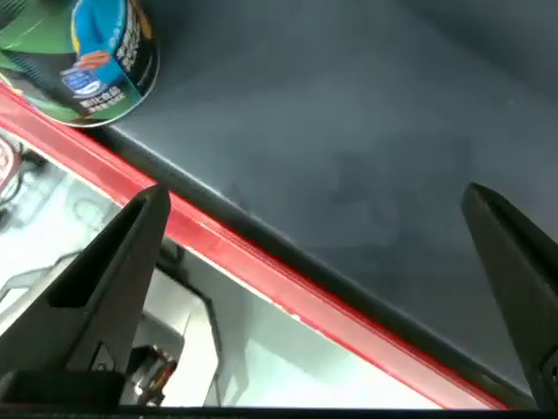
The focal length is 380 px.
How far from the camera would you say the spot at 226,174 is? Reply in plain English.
The estimated depth of the spot at 226,174 from the camera is 17.9 cm.

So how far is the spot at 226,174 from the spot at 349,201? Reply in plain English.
In the real scene, the spot at 226,174 and the spot at 349,201 are separated by 5.9 cm, point to point.

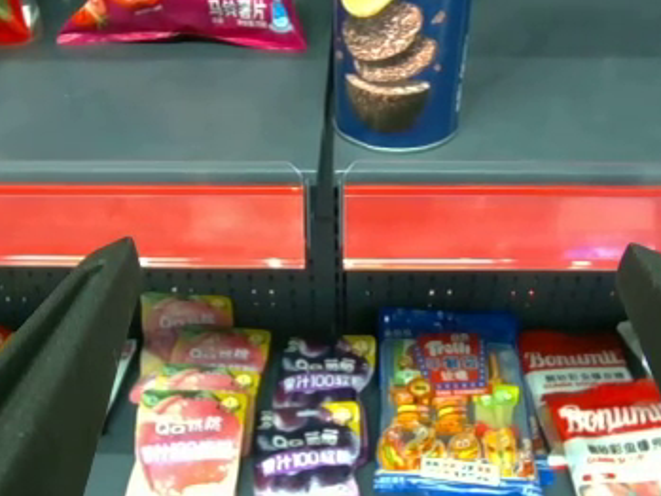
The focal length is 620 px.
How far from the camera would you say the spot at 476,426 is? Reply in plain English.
The estimated depth of the spot at 476,426 from the camera is 62.0 cm.

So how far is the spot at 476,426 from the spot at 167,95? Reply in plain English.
In the real scene, the spot at 476,426 and the spot at 167,95 are separated by 44.1 cm, point to point.

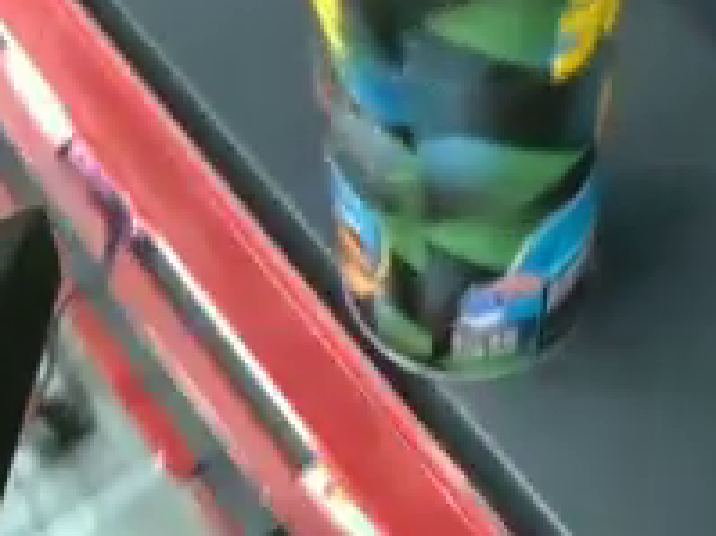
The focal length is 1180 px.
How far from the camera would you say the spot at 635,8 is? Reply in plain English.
The estimated depth of the spot at 635,8 from the camera is 36.4 cm.

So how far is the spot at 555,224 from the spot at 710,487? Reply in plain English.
In the real scene, the spot at 555,224 and the spot at 710,487 are separated by 8.1 cm, point to point.

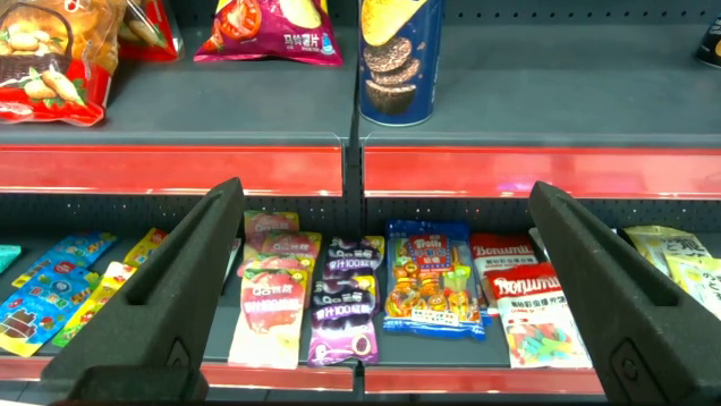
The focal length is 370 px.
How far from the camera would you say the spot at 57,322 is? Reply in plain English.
The estimated depth of the spot at 57,322 from the camera is 65.4 cm.

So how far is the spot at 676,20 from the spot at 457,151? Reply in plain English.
In the real scene, the spot at 676,20 and the spot at 457,151 are separated by 45.4 cm, point to point.

